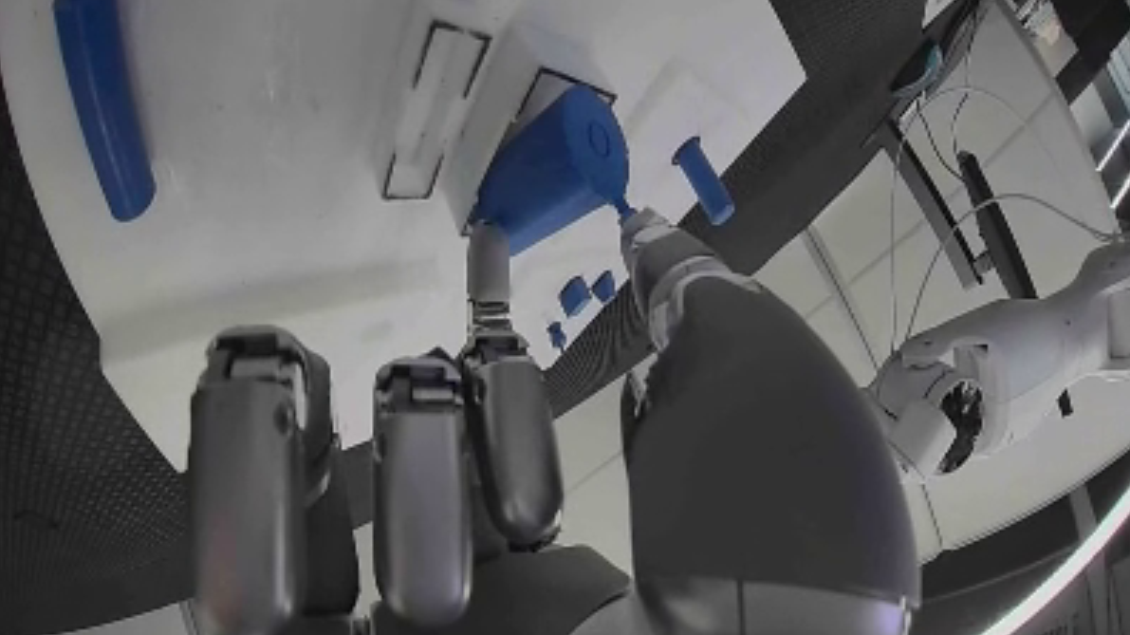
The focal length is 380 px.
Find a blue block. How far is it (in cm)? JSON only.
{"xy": [550, 175], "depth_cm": 11.9}
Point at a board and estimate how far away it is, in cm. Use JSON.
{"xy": [436, 109], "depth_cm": 10.5}
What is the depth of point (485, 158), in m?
0.128
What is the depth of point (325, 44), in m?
0.080
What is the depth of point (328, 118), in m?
0.096
